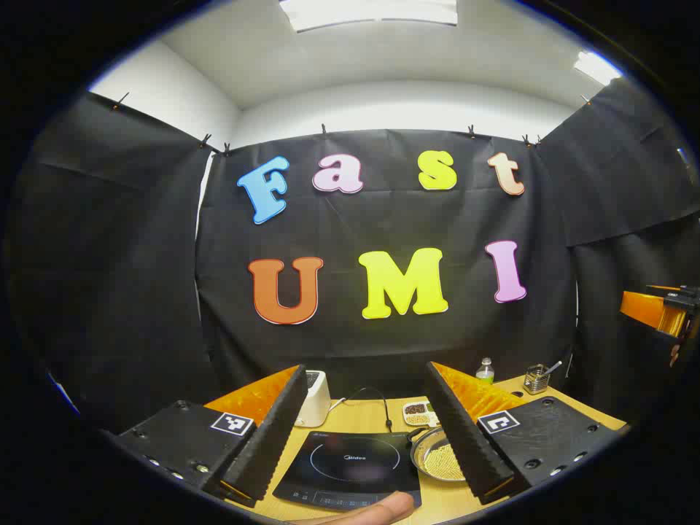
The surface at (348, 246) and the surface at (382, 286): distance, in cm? 23.1
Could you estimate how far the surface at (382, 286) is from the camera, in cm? 91.6
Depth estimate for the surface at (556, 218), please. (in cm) 79.2
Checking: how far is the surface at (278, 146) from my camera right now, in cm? 109.6
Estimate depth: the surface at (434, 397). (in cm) 11.1
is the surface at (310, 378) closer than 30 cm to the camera No.
